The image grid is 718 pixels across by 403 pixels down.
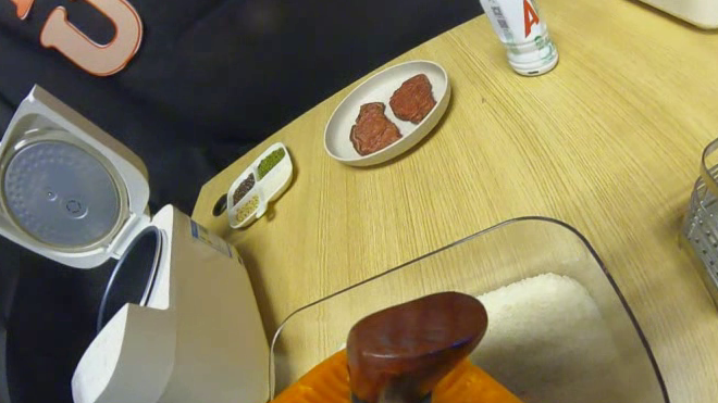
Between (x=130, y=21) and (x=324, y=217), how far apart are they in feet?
2.10

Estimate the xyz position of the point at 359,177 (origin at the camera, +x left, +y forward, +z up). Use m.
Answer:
(0.000, 0.457, 0.035)

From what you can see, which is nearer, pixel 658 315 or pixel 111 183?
pixel 658 315

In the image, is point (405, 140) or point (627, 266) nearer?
point (627, 266)

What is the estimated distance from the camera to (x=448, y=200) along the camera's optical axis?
1.112ft

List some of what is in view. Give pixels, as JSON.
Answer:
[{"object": "dark brown wooden spoon", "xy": [415, 340]}]

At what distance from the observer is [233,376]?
264 millimetres

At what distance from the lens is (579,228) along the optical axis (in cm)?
23.3

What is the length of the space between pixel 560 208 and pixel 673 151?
0.12 meters

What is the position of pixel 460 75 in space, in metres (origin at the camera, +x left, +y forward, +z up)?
(-0.142, 0.453, 0.204)

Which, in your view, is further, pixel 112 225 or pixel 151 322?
pixel 112 225

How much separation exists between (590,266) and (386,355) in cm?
20.4

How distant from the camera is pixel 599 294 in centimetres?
19.2

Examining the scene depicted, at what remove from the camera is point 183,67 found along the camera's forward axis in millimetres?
652

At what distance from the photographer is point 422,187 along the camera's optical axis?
0.37m

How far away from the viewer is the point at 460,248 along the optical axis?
0.29 meters

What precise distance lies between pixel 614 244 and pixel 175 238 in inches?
16.23

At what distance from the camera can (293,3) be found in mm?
565
